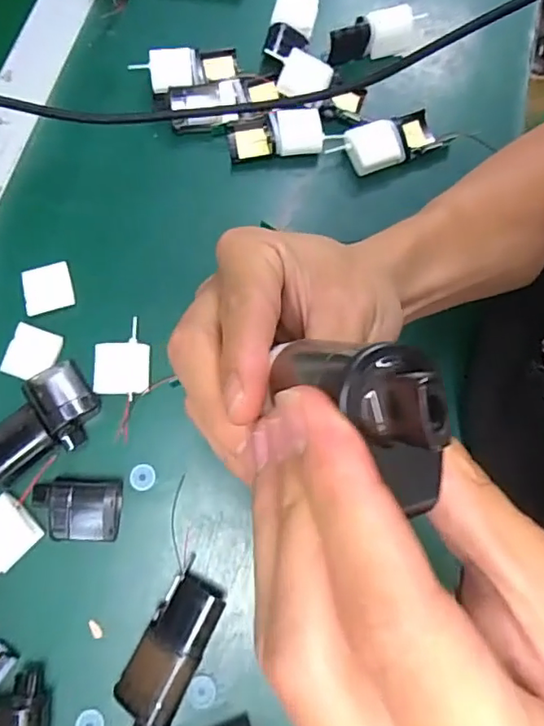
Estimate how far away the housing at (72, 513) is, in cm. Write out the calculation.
Edges: (31, 505), (122, 505)
Physical span ≈ 5.9 cm
Span in the image = 122 - 31 = 91 px
Focal length ≈ 550 px
Depth = focal length * physical span / span in the image = 550 * 5.9 / 91 = 35.7 cm
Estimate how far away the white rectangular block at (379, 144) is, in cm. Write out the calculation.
Edges: (346, 155), (401, 136)
Physical span ≈ 4.7 cm
Span in the image = sqrt((401 - 346)^2 + (155 - 136)^2) = 58 px
Depth = focal length * physical span / span in the image = 550 * 4.7 / 58 = 44.6 cm
